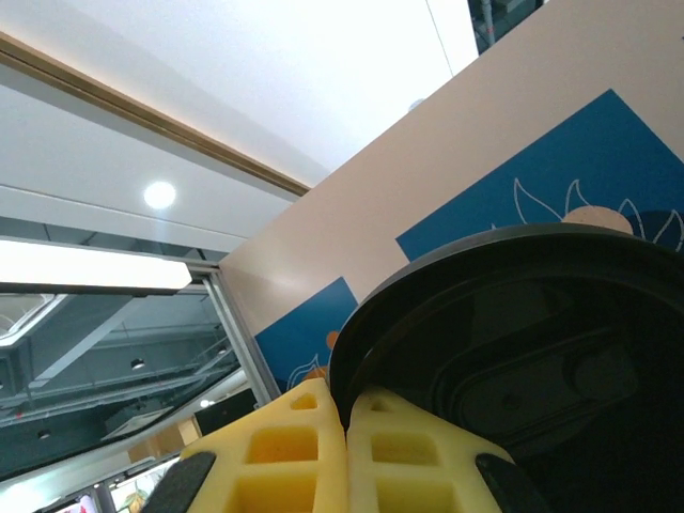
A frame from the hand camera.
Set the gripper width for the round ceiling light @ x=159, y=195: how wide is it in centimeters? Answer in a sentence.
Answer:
From the image, the width of the round ceiling light @ x=159, y=195 is estimated at 16.9 cm.
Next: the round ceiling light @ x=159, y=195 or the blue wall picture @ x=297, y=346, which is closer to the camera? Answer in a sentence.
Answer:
Depth-wise, of the round ceiling light @ x=159, y=195 and the blue wall picture @ x=297, y=346, the nearer is the blue wall picture.
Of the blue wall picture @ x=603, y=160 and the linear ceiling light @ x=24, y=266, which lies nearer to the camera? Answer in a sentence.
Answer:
Measured from the camera, the closer of the blue wall picture @ x=603, y=160 and the linear ceiling light @ x=24, y=266 is the linear ceiling light.
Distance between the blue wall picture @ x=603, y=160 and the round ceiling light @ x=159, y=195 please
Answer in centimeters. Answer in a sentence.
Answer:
The actual distance between the blue wall picture @ x=603, y=160 and the round ceiling light @ x=159, y=195 is close to 225.7 cm.
